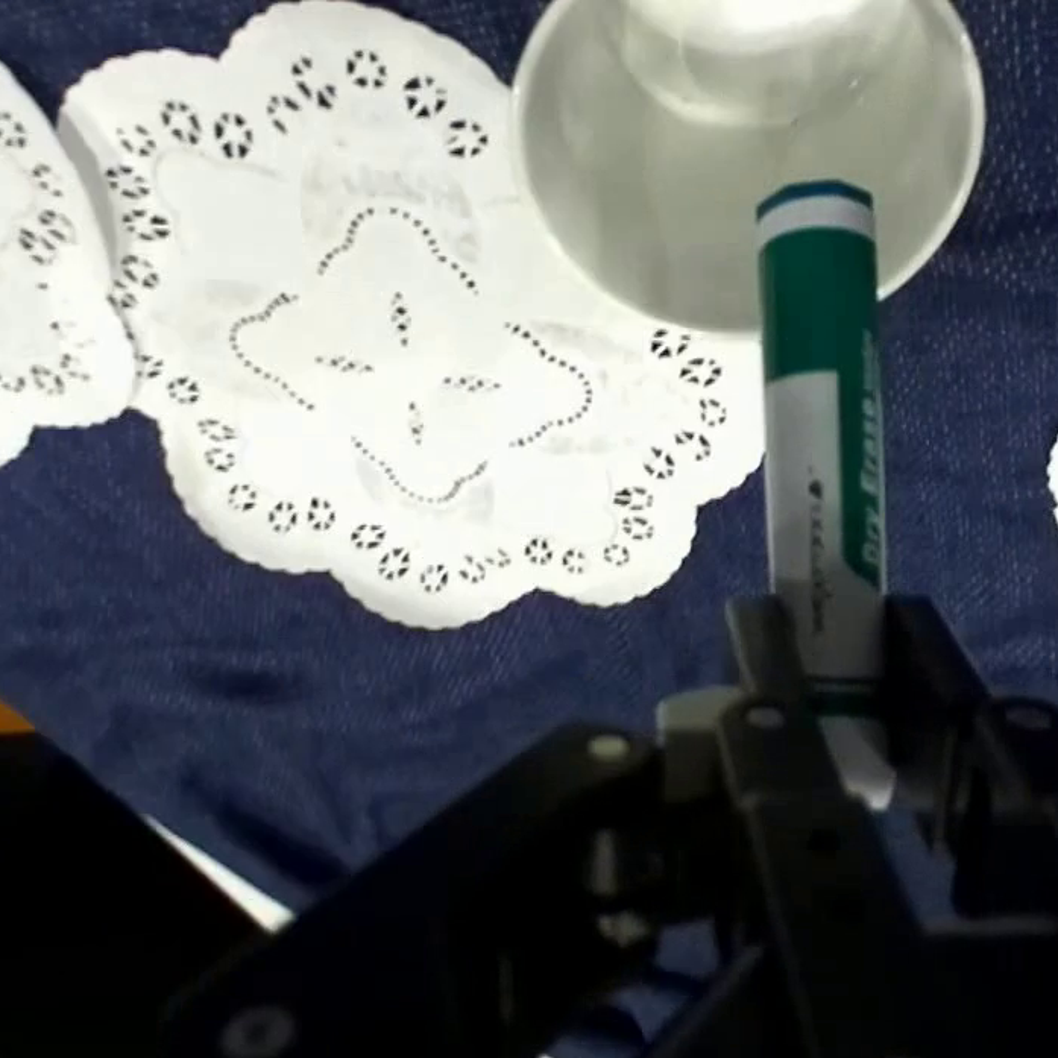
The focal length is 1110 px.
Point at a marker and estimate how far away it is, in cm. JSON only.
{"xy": [817, 217], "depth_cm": 17.4}
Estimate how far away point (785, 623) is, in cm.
15.6
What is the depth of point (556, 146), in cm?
23.9
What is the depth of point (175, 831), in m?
0.642
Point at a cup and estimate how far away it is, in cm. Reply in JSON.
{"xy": [695, 103], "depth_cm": 29.1}
